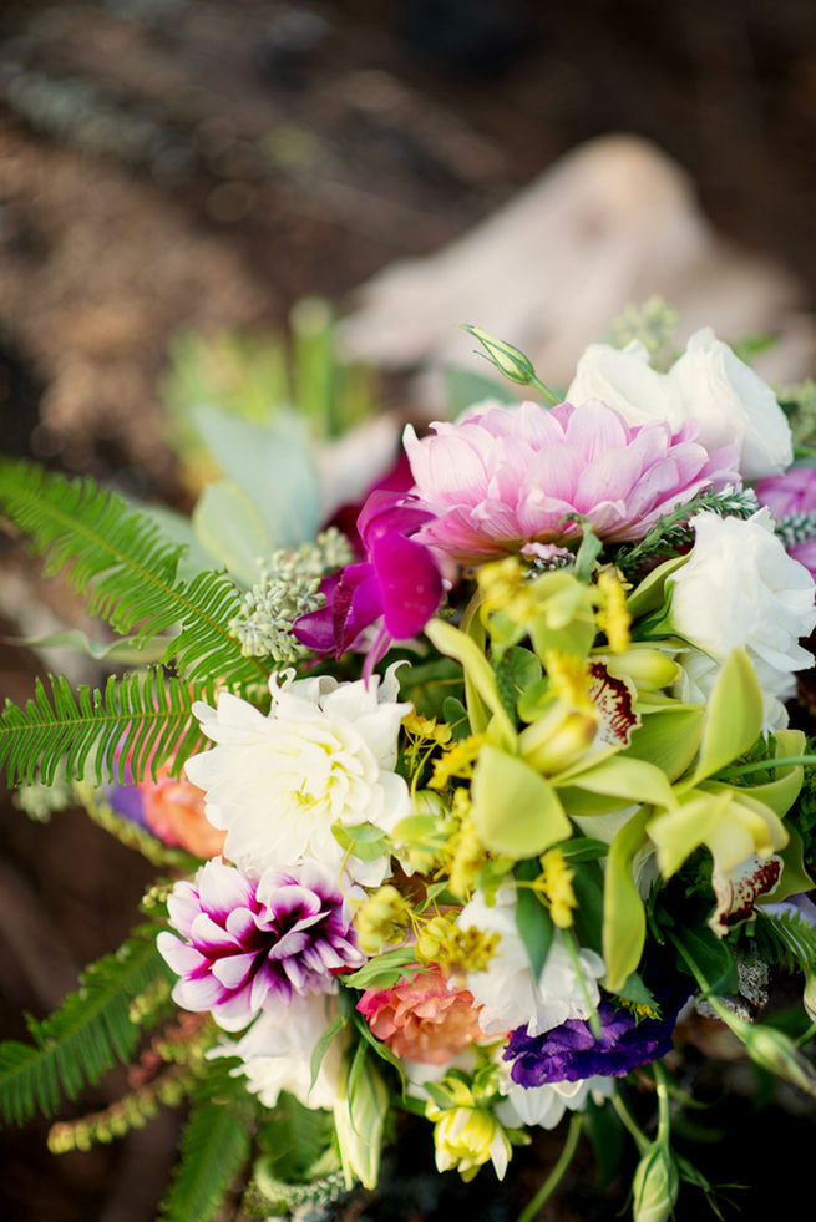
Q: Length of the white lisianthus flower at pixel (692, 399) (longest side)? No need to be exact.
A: 8 cm
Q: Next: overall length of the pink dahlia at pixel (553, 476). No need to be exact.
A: 10 cm
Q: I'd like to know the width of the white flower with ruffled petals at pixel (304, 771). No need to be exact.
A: 7 cm
